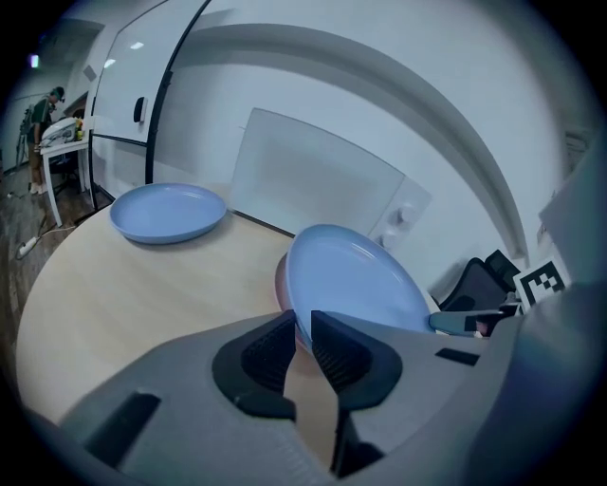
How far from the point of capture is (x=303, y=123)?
0.24 m

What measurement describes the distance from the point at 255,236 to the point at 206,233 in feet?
0.34

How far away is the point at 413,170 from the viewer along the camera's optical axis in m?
0.58

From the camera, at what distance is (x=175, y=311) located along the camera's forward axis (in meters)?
0.13

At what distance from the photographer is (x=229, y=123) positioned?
0.57 m

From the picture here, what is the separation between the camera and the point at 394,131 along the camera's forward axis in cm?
51.4

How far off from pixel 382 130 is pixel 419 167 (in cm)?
26.9

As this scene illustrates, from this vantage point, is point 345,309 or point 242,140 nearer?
point 345,309

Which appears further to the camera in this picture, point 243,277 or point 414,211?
point 414,211

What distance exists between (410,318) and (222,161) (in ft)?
3.12

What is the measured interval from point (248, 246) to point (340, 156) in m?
0.26

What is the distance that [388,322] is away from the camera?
0.547 feet

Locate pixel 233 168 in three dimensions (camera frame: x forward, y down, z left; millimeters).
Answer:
(679, -385, 368)

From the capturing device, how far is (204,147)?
633 millimetres

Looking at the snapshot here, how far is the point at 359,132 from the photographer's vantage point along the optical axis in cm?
54.5

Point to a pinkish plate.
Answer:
[282, 281]

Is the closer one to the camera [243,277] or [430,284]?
[243,277]

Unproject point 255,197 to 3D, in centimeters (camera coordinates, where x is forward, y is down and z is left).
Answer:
(32.2, -10.0, 11.1)
